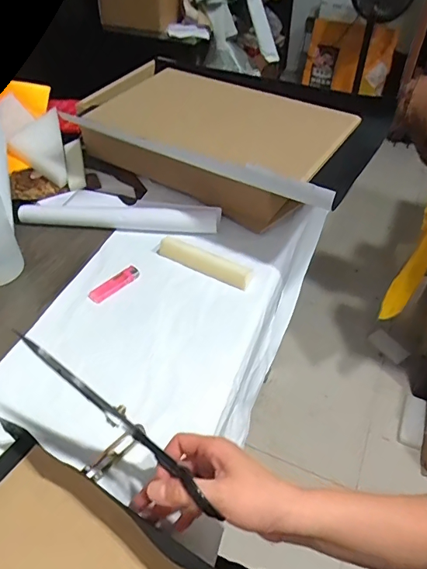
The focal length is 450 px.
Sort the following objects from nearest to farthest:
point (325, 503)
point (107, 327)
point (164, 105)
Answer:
point (325, 503) → point (107, 327) → point (164, 105)

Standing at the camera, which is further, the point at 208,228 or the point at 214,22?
the point at 214,22

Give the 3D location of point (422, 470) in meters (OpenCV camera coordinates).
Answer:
(0.547, 0.488, 1.166)

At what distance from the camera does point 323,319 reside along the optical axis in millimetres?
1501

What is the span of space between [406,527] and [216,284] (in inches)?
14.74

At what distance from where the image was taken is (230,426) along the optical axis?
0.523 metres

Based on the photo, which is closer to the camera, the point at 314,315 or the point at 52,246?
the point at 52,246

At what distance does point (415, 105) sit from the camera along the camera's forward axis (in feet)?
3.227

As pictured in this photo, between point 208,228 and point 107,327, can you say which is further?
point 208,228

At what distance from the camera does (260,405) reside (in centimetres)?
134.1

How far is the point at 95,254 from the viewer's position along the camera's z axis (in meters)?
0.676

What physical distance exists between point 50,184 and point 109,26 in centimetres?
78.3

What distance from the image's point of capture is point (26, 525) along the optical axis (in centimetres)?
39.6

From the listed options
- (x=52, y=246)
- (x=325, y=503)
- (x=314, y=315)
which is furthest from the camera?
(x=314, y=315)

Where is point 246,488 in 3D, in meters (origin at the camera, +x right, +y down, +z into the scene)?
(0.026, 0.163, 0.356)

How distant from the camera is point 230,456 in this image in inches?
15.21

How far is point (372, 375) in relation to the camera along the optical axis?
1.388m

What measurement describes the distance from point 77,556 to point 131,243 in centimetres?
43.6

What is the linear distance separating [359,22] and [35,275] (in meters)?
2.556

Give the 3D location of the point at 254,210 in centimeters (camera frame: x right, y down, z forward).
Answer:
(6.5, -11.8, 71.2)

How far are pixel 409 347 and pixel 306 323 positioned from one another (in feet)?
1.098

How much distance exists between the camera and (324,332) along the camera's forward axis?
146.8 cm

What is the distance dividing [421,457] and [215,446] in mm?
996
